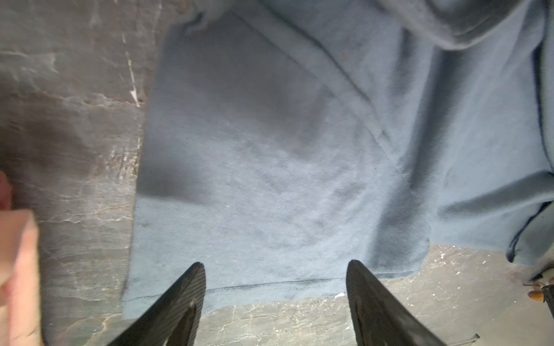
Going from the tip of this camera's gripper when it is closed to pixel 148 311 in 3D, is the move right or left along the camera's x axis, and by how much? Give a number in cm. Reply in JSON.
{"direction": "left", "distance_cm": 4.2}

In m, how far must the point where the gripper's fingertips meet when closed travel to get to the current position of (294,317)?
0.153

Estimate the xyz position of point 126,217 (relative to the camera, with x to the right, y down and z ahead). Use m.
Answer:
(-0.083, 0.027, 0.106)

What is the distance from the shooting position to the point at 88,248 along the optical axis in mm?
108

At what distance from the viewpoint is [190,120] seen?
3.69 inches

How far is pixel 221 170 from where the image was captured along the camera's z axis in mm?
109

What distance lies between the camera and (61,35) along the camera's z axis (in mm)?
70

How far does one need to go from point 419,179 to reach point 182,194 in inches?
6.47

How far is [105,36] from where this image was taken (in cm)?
7.3

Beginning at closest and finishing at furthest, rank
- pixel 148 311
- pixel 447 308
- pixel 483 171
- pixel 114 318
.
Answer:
pixel 148 311 → pixel 114 318 → pixel 483 171 → pixel 447 308

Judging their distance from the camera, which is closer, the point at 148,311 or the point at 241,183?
the point at 148,311

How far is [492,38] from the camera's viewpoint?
105 mm

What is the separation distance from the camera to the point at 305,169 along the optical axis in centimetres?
12.3

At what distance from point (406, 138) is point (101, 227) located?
7.43 inches

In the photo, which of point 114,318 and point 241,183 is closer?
point 241,183

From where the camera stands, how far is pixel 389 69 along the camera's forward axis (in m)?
0.106

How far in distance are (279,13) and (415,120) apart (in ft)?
0.335

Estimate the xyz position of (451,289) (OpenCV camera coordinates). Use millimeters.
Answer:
(274, 183, 305)

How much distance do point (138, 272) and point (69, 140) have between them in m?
0.085

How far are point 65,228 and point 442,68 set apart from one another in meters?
0.221

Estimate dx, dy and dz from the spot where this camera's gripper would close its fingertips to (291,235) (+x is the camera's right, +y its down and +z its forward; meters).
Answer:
(0.011, -0.002, 0.051)

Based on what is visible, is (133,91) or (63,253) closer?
(133,91)

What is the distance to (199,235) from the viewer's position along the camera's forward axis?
0.125 metres

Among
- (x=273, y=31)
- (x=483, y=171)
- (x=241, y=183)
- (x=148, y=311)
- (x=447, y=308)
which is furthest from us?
(x=447, y=308)

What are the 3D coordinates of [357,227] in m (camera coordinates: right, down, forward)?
(0.067, 0.048, 0.160)

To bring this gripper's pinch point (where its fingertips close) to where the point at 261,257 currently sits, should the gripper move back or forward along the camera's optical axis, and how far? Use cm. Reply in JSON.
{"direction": "forward", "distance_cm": 5.4}
